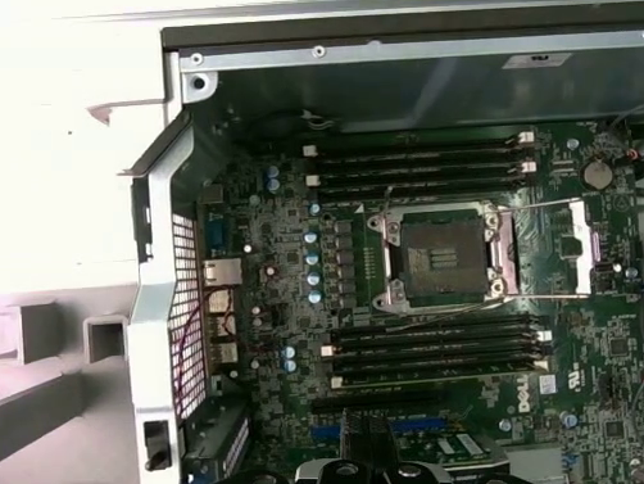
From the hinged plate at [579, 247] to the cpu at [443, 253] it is 86 mm.
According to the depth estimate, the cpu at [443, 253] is 349 mm from the camera.
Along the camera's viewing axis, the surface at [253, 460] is 322 mm out.
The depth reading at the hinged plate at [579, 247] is 307 mm.
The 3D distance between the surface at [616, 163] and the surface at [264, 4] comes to 277 mm.
